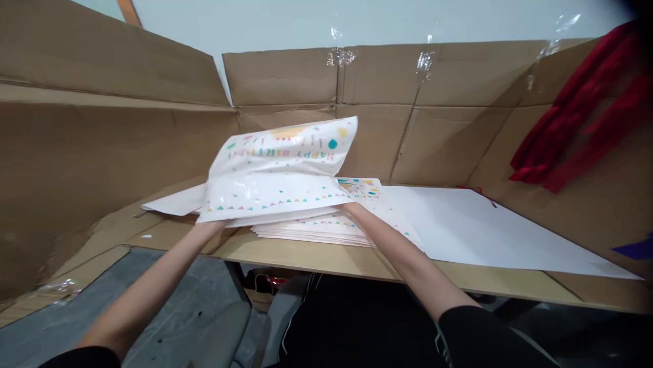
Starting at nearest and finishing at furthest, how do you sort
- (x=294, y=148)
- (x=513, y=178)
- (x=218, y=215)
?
(x=218, y=215), (x=294, y=148), (x=513, y=178)

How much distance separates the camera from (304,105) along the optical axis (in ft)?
2.211

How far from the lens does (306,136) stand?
44.4 cm

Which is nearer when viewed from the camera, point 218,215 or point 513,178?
point 218,215

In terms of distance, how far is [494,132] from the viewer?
636mm

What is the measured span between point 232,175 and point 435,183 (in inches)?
34.80

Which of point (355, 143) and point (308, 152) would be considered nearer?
point (308, 152)

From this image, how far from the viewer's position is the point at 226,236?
408mm

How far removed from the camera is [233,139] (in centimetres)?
49.7

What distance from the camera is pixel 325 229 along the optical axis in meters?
0.400

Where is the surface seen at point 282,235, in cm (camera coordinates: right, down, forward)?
(-9.4, 17.5, 40.4)

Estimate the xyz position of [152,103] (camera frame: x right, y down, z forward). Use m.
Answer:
(-0.504, -0.319, 0.482)

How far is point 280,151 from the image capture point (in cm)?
44.3

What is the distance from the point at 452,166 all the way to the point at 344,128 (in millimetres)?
608

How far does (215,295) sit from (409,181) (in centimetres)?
133.1

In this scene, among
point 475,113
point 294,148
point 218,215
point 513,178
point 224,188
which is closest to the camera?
point 218,215

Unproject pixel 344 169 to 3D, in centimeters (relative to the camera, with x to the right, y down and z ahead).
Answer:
(13.2, -9.6, 84.8)

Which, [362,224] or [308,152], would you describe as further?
[308,152]

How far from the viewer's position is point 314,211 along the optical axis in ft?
1.421

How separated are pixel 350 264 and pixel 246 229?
0.288 meters

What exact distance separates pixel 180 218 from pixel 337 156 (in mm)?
538

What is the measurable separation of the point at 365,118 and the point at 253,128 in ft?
1.666

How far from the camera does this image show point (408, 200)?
597mm
